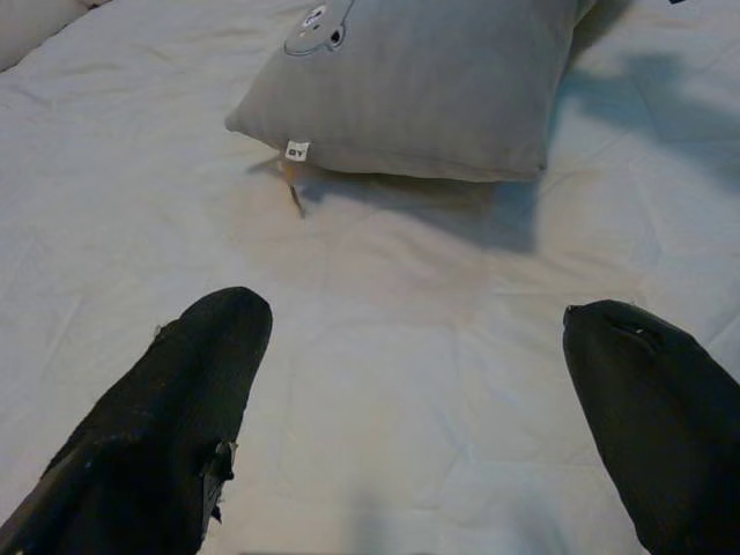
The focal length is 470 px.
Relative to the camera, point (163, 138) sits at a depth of 53.1cm.
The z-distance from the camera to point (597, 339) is 8.8cm.
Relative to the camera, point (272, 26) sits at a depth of 63.4cm.
